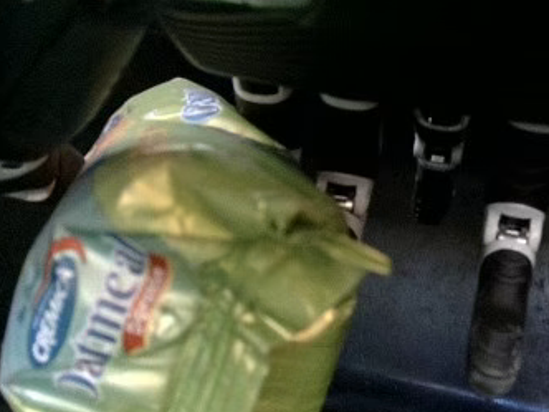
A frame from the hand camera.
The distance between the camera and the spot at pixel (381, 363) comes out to 299 mm.
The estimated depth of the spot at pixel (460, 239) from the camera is 286 mm.
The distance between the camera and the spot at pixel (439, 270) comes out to 290 mm.
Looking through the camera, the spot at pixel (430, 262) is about 293 mm away.
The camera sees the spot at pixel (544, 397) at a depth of 257 mm.
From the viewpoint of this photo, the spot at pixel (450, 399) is 275 mm away.
